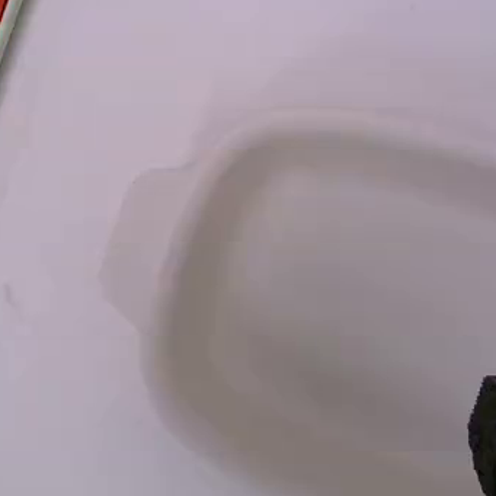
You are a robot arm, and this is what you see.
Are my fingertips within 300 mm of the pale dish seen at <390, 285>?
Yes
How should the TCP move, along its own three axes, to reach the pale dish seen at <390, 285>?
Right 78 mm, then down 63 mm, then forward 131 mm
